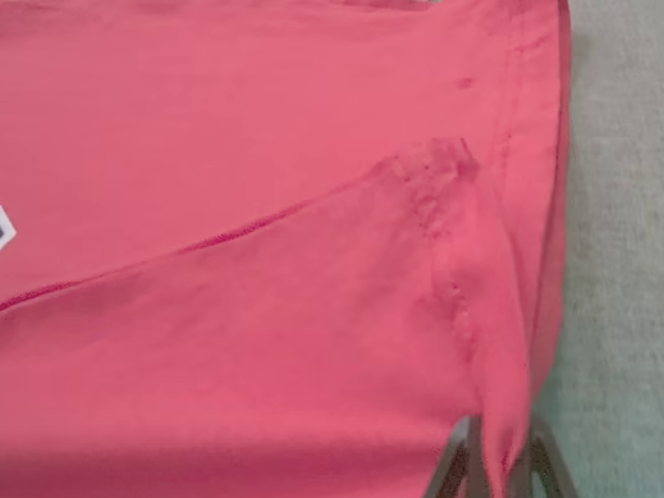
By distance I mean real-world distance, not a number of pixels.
Could you work out the distance between the spot at [361, 35] and the spot at [333, 156]? No need to be exact. Answer: 3 inches
Which is nearer in depth, the spot at [490, 24] or the spot at [535, 81]? Answer: the spot at [535, 81]
Is it the spot at [213, 229] or the spot at [622, 360] that's farther from the camera? Answer: the spot at [213, 229]
Work out how far the spot at [361, 35] is from the camera's viewpoint. No need to be exact. Answer: 9 inches
The spot at [333, 156] is how far from the camera? No need to be exact. Answer: 7 inches
How far back from the lens is the spot at [122, 259]? No need to be exact. Answer: 7 inches
